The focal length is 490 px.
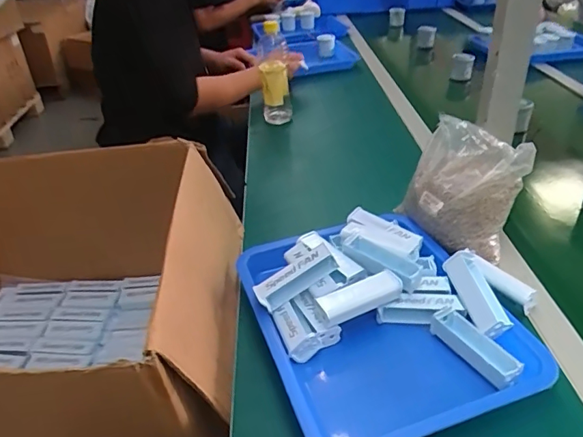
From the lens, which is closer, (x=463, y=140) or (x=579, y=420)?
(x=579, y=420)

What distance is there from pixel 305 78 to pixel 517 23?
832 mm

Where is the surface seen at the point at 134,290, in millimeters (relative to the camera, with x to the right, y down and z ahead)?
(-276, 127, 865)

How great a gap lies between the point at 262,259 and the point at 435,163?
0.271m

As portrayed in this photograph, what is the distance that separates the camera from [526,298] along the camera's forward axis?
0.572 metres

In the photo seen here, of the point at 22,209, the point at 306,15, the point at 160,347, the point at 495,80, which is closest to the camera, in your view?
the point at 160,347

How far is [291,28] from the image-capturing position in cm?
204.2

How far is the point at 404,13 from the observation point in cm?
189.6

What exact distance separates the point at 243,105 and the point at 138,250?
65.1 cm

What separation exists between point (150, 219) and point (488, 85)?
0.563 meters

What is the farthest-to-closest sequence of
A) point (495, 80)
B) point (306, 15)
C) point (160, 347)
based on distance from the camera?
point (306, 15), point (495, 80), point (160, 347)

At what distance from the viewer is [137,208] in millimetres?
825

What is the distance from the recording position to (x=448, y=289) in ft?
1.947

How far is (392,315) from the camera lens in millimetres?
581

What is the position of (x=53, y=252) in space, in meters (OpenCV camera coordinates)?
(-0.431, 0.061, 0.889)

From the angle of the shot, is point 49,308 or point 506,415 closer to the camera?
point 506,415

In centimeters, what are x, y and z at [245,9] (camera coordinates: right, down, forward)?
(-19.3, -87.5, 205.5)

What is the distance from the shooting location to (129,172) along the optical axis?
769mm

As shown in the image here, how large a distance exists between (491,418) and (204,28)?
181.3 centimetres

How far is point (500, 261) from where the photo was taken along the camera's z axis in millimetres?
664

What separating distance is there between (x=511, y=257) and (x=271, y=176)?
1.607 feet

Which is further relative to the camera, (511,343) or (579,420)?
(511,343)

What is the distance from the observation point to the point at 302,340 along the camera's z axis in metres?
0.531
